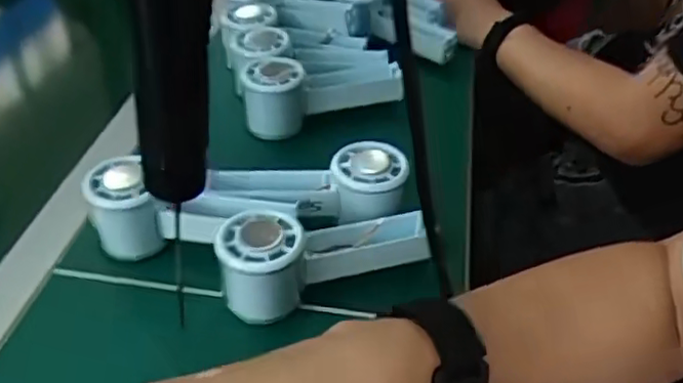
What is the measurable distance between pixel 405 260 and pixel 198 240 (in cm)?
15.1

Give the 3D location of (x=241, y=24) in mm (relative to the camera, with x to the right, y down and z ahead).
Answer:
(-104, -174, 690)

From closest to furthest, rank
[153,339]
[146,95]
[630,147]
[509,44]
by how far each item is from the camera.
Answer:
[146,95] < [153,339] < [630,147] < [509,44]

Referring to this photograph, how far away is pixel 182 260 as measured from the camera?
47.8cm

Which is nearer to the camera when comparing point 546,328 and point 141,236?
point 546,328

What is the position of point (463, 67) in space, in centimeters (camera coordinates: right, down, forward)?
(13.5, -13.8, 73.6)

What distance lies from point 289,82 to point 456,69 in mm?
231

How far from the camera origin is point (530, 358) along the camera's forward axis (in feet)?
1.135

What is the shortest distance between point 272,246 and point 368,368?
14.7cm

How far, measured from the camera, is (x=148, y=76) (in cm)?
30.7

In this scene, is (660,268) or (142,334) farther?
(142,334)

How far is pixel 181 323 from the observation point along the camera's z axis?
48.4cm

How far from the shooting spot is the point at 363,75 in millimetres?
624

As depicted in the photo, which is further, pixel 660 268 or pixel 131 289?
pixel 131 289

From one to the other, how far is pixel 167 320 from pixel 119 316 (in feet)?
0.122

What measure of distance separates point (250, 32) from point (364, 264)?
311mm

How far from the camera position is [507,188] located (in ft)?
2.611

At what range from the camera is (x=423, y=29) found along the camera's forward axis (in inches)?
28.62

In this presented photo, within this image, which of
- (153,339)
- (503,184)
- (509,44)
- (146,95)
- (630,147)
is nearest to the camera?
(146,95)

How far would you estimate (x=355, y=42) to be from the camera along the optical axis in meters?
0.681

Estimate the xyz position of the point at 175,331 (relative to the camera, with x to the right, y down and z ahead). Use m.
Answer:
(-0.122, 0.103, 0.489)

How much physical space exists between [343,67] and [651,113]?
277mm

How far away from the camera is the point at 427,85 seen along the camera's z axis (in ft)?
2.437
